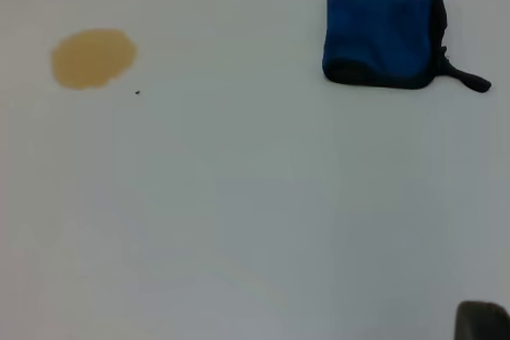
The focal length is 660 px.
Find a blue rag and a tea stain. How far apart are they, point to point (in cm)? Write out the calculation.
Blue rag: pixel (384, 35), depth ≈ 61.4 cm
Tea stain: pixel (93, 58), depth ≈ 62.0 cm
Offset across the image ≈ 27.1 cm
Depth offset = 62.0 - 61.4 = 0.6 cm
Straight-line distance = √(offset across the image² + depth offset²) = √(27.1² + 0.6²) = 27.1 cm
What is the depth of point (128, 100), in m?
0.595
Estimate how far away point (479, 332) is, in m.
0.109
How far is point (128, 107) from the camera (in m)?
0.591
